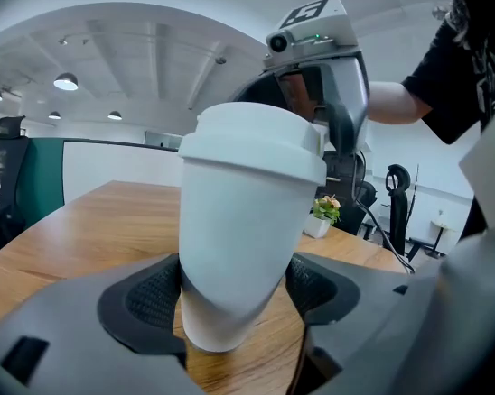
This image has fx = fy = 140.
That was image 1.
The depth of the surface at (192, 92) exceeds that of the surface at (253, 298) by 400.9 cm.
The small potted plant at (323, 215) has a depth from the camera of 43.8 cm.
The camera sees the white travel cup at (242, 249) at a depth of 5.9 cm.
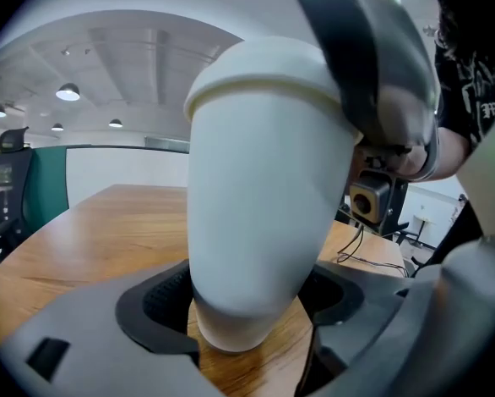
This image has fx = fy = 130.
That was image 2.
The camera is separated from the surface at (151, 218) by 29.2 cm.
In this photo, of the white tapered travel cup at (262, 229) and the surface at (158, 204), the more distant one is the surface at (158, 204).
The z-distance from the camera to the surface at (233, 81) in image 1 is 337.7 cm.
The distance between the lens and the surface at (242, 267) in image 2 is 7.1 cm.
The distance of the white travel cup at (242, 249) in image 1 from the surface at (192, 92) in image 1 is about 602.8 cm.
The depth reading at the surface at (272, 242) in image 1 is 6.1 cm.
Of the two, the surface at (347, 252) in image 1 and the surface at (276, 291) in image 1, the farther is the surface at (347, 252) in image 1.
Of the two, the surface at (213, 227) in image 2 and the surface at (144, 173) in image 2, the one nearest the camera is the surface at (213, 227) in image 2.
